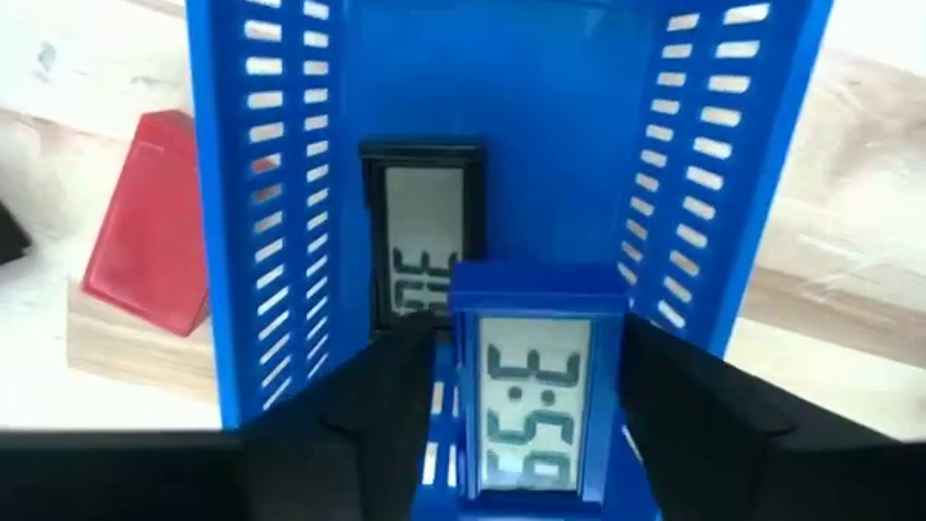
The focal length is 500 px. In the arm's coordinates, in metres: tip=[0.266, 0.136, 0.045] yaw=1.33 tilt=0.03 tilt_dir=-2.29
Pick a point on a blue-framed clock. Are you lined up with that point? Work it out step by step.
Blue-framed clock: pixel (535, 399)
Going straight down, the gripper lands at: (527, 331)
Gap right in the image ≈ 0.000 m
Gap up in the image ≈ -0.006 m
Image right, in the arm's axes = (cos(yaw), sin(yaw)) = (cos(1.33), sin(1.33)) = (0.238, 0.971)
Image up, in the arm's axes = (-sin(yaw), cos(yaw)) = (-0.971, 0.238)
Move = gap right · image right + gap up · image up = 0.000 · (0.238, 0.971) + (-0.006) · (-0.971, 0.238) = (0.006, -0.001) m
Target = tip + move = (0.266, 0.136) + (0.006, -0.001) = (0.272, 0.135) m
Distance to move = √(0.006² + (-0.001)²) = 0.006 m
Lined up (within 0.02 m)? 0.006 < 0.02, so yes
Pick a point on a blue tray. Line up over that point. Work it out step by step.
Blue tray: pixel (494, 62)
Going straight down, the gripper lands at: (527, 331)
Gap right in the image ≈ -0.008 m
Gap up in the image ≈ 0.056 m
Image right, in the arm's axes = (cos(yaw), sin(yaw)) = (cos(1.33), sin(1.33)) = (0.238, 0.971)
Image up, in the arm's axes = (-sin(yaw), cos(yaw)) = (-0.971, 0.238)
Move = gap right · image right + gap up · image up = -0.008 · (0.238, 0.971) + 0.056 · (-0.971, 0.238) = (-0.056, 0.006) m
Target = tip + move = (0.266, 0.136) + (-0.056, 0.006) = (0.210, 0.142) m
Distance to move = √((-0.056)² + 0.006²) = 0.056 m
Already lined up (within 0.02 m)? 0.056 ≥ 0.02, so no
